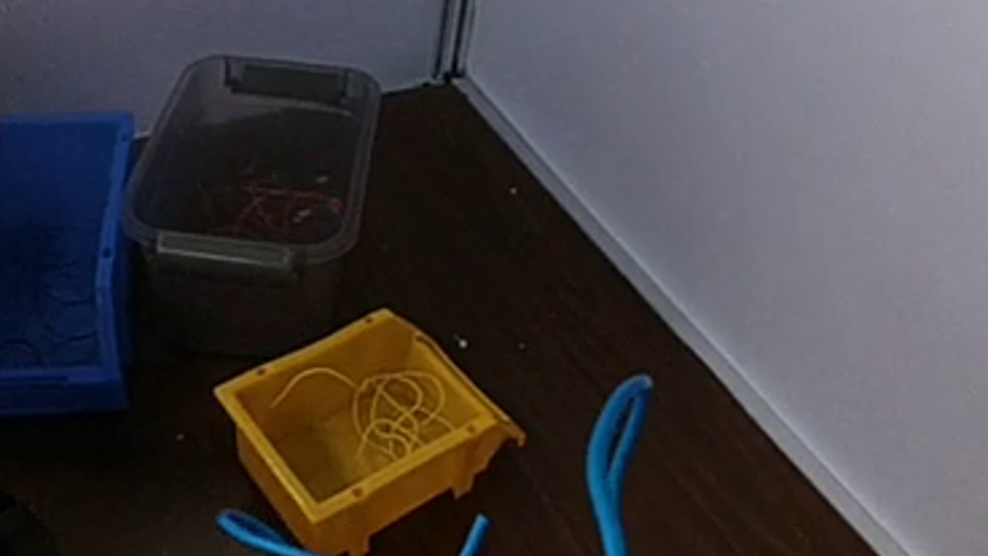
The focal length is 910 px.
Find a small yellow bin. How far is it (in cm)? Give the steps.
Location: (366, 423)
Opposite edges: (319, 342), (417, 505)
Span in the image = sqrt((417 - 319)**2 + (505 - 342)**2) = 190 px
Physical span ~ 12.6 cm
Distance from the camera = focal length * physical span / span in the image = 910 * 12.6 / 190 = 60.3 cm
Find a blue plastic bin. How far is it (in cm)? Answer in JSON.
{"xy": [30, 259], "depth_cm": 66.0}
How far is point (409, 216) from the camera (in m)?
0.83
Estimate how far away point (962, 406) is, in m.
0.59
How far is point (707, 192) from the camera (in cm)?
76.7
